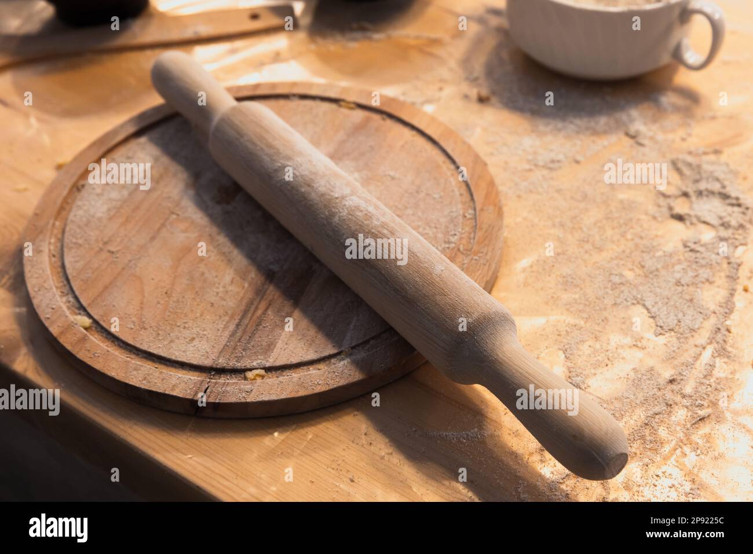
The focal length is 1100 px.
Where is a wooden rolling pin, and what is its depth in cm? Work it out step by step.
Location: (392, 281)
Endpoints: (158, 59), (618, 470)
Apparent size = √((618 - 158)² + (470 - 59)²) = 617 px
Real size ≈ 36.0 cm
Depth = focal length · real size / apparent size = 1100 · 36.0 / 617 = 64.2 cm
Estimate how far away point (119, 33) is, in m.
0.909
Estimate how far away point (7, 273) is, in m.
0.716
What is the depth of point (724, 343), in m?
0.659
